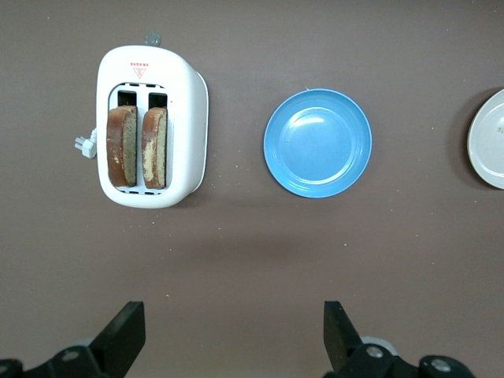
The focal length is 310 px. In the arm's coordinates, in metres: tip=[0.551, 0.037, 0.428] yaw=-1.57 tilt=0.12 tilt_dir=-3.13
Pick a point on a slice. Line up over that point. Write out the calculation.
Slice: at (121, 125)
Going straight down, the gripper lands at: (249, 178)
Gap right in the image ≈ -0.148 m
Gap up in the image ≈ 0.102 m
Image right, in the arm's axes = (cos(yaw), sin(yaw)) = (cos(-1.57), sin(-1.57)) = (0.001, -1.000)
Image up, in the arm's axes = (-sin(yaw), cos(yaw)) = (1.000, 0.001)
Move = gap right × image right + gap up × image up = -0.148 × (0.001, -1.000) + 0.102 × (1.000, 0.001) = (0.102, 0.148) m
New position = tip + move = (0.551, 0.037) + (0.102, 0.148) = (0.653, 0.185) m
Length of the move = √(0.102² + 0.148²) = 0.180 m
Lined up to begin with (within 0.02 m)? 0.180 ≥ 0.02, so no
